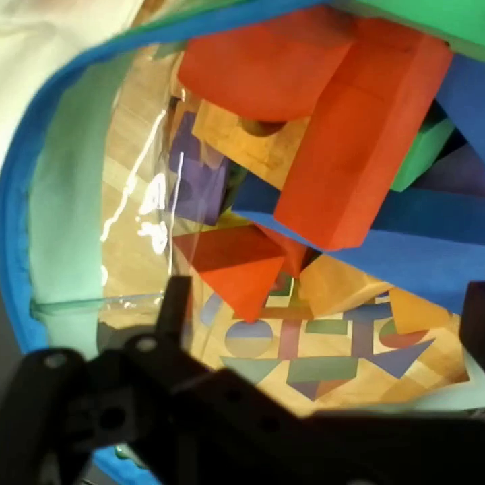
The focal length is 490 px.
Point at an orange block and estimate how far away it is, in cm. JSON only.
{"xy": [374, 105], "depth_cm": 20.9}
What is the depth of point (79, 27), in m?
0.346
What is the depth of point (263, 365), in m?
0.351
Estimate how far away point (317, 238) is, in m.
0.234
